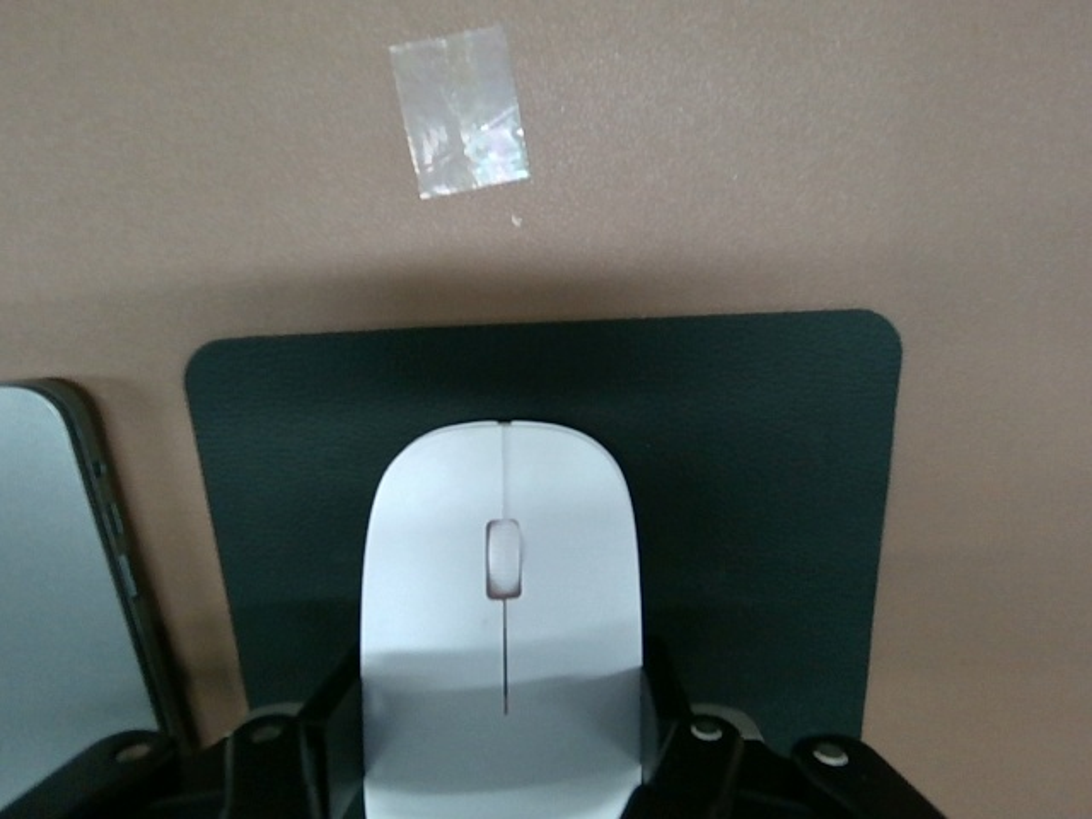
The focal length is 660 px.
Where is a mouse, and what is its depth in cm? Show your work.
Position in the image: (502, 580)
Opposite edges: (362, 620), (640, 620)
Apparent size = 640 − 362 = 278 px
Physical size ≈ 5.9 cm
Depth = focal length × physical size ÷ apparent size = 660 × 5.9 ÷ 278 = 14.0 cm
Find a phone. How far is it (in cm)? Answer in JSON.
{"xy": [89, 674], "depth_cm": 15.6}
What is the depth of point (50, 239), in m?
0.138
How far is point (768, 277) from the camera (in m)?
0.146
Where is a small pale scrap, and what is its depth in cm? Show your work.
Position in the image: (456, 86)
Opposite edges: (405, 123), (517, 100)
Apparent size = √((517 − 405)² + (123 − 100)²) = 114 px
Physical size ≈ 2.3 cm
Depth = focal length × physical size ÷ apparent size = 660 × 2.3 ÷ 114 = 13.3 cm
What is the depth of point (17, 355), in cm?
14.5
